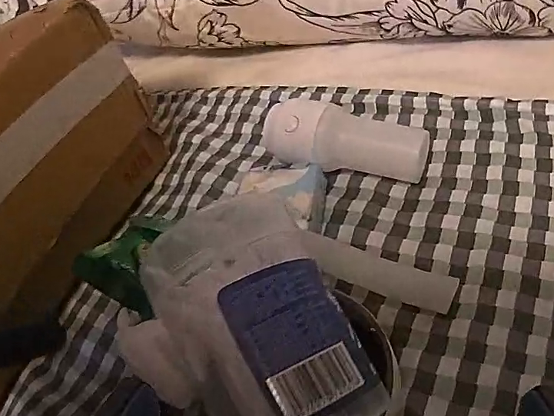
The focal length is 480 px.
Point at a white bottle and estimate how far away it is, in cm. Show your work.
Position in the image: (303, 130)
Edge pixels: (339, 168), (351, 114)
Apparent size = √((351 − 339)² + (168 − 114)²) = 55 px
Actual size ≈ 3.3 cm
Depth = focal length × actual size ÷ apparent size = 480 × 3.3 ÷ 55 = 28.8 cm
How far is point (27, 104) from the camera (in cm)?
22.3
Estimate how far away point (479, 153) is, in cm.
27.4
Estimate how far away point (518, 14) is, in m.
0.318
